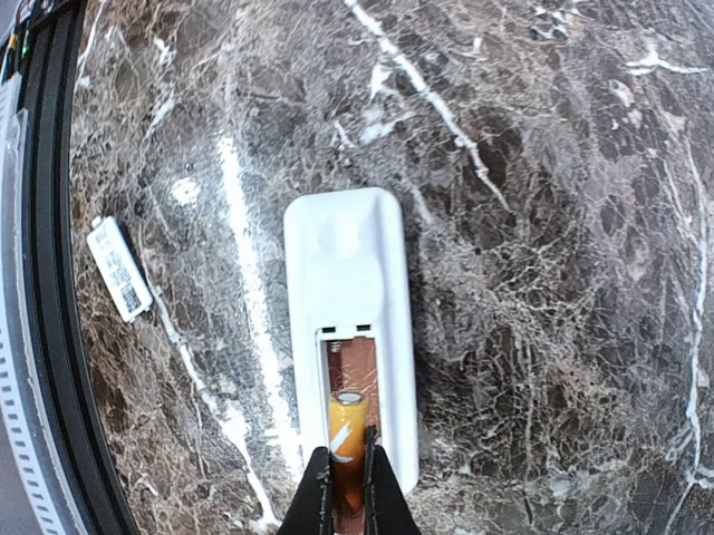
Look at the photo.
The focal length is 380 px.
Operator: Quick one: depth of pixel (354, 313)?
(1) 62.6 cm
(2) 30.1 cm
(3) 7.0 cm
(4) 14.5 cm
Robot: (4)
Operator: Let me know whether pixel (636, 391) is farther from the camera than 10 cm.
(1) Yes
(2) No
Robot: (1)
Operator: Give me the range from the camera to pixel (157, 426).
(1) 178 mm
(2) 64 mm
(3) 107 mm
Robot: (1)
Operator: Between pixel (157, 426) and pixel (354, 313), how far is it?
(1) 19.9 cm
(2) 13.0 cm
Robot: (2)
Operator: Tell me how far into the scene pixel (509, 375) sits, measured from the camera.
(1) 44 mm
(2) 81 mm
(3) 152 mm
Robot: (3)
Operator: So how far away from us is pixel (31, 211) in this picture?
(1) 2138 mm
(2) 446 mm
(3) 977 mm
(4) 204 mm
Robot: (4)
